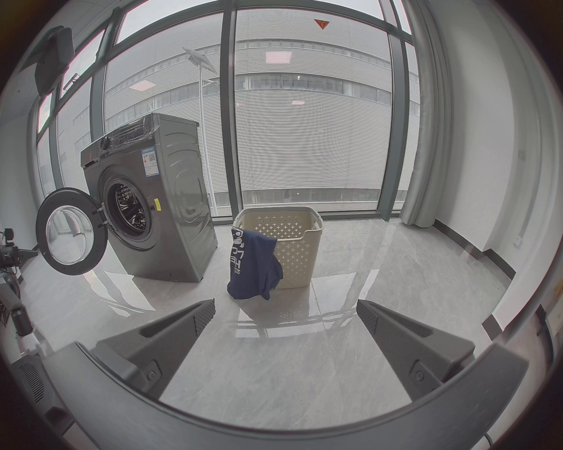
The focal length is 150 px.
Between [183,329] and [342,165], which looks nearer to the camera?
[183,329]

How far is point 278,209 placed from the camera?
2.611ft

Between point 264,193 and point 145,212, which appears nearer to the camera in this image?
point 145,212

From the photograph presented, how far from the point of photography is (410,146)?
1.142 meters

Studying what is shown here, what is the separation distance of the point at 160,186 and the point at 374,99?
171.4 centimetres

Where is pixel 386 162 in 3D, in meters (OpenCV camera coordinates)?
(1.054, -0.628, 1.293)

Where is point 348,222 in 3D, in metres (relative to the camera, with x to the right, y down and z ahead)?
(0.644, -0.020, 1.416)

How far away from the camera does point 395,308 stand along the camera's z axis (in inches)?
23.14

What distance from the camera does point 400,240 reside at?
110.1cm

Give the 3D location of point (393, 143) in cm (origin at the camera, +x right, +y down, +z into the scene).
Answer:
(105.7, -77.2, 113.7)

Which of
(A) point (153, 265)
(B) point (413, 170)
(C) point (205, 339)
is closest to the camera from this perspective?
(C) point (205, 339)

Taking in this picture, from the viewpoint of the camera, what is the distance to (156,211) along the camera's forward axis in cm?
53.7

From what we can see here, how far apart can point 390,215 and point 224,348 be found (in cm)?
175.9

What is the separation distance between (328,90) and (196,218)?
1.372 meters

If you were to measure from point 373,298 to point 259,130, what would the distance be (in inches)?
54.07

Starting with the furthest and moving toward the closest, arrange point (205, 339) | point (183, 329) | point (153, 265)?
1. point (153, 265)
2. point (205, 339)
3. point (183, 329)

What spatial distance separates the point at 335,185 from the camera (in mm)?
1382

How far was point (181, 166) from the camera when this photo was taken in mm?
600

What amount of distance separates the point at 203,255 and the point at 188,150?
58.2 cm

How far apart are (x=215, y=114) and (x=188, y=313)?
1.350m

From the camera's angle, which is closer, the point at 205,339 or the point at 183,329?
the point at 183,329

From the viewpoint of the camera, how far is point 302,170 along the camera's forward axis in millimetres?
1286

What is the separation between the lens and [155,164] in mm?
444
